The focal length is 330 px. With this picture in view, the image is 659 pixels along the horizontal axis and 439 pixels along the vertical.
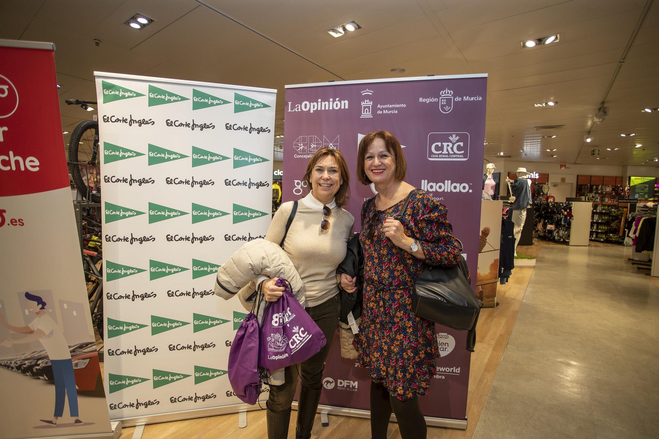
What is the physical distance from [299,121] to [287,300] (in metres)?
1.29

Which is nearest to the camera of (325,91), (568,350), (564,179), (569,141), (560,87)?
(325,91)

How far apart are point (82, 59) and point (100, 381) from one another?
5.36 meters

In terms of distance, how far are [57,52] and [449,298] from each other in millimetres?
6324

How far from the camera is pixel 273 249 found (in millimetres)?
1503

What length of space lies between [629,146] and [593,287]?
8988mm

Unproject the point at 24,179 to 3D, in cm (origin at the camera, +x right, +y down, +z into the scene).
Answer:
(-154, -20, 165)

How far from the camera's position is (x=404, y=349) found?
4.71ft

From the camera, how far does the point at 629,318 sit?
4.31 meters

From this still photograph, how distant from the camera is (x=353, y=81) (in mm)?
2023

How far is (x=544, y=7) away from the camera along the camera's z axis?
11.4ft

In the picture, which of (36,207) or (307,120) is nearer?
(36,207)

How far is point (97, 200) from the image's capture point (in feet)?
9.89

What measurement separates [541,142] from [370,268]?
40.7 feet

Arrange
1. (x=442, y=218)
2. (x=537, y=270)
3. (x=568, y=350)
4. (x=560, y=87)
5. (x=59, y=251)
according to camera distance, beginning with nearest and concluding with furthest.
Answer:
(x=442, y=218) → (x=59, y=251) → (x=568, y=350) → (x=560, y=87) → (x=537, y=270)

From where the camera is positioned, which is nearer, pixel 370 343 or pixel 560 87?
pixel 370 343

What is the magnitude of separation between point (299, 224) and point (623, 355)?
3751mm

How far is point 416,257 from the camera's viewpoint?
1.42m

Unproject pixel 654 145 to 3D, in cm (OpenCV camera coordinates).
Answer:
(1093, -249, 1095)

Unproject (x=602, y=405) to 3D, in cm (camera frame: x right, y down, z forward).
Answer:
(204, 139, 243)

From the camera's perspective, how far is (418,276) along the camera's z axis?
4.77 feet

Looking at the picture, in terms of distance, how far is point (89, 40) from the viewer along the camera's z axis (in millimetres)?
4484
